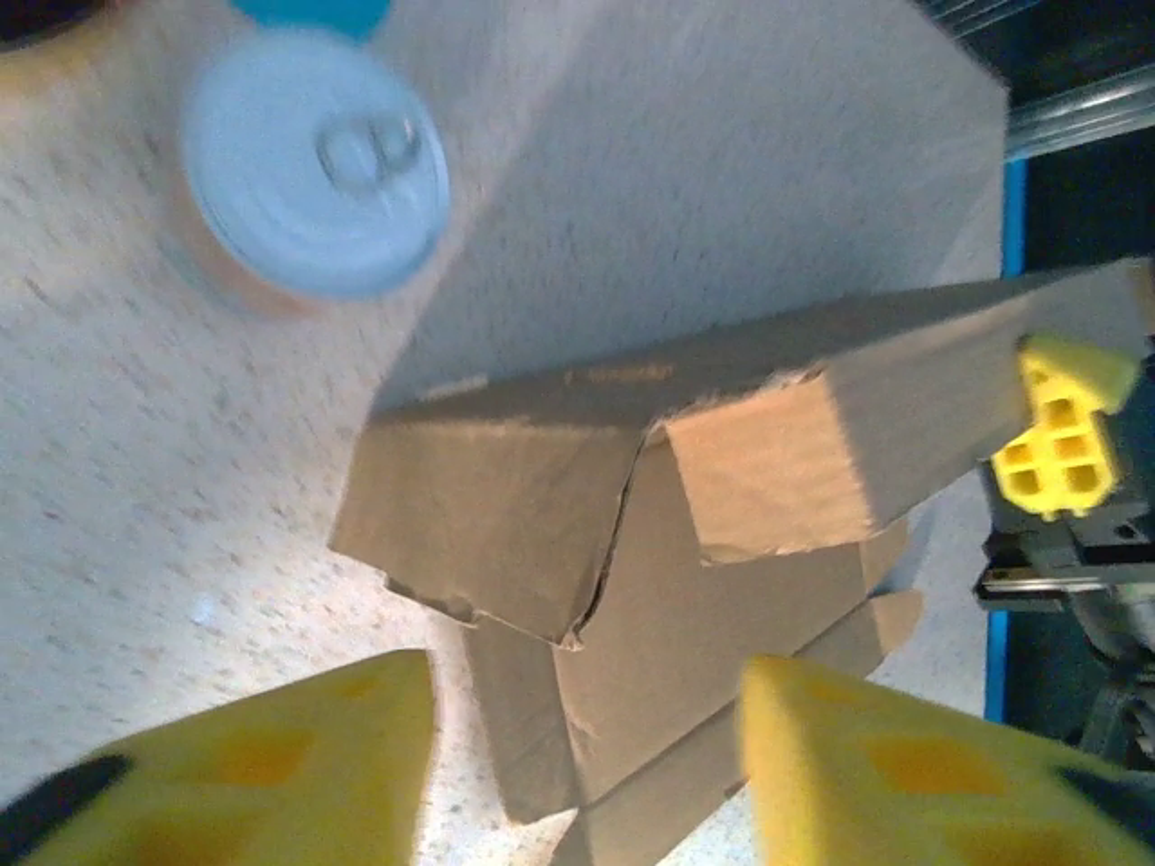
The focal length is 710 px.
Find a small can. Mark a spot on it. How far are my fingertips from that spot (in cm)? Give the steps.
Where the fingertips would meet: at (587, 690), depth ~ 9.3 cm
Small can: at (311, 197), depth ~ 19.6 cm
Ahead = object depth - fingertip depth = 19.6 - 9.3 = 10.3 cm
Right of the fingertips ~ -7.6 cm
Down from the fingertips ~ -10.0 cm
Straight-line distance = sqrt(ahead**2 + right**2 + down**2) = sqrt(10.3**2 + (-7.6)**2 + (-10.0)**2) = 16.2 cm
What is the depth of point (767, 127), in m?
0.422
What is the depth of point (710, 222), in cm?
39.0
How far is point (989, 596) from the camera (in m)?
0.295
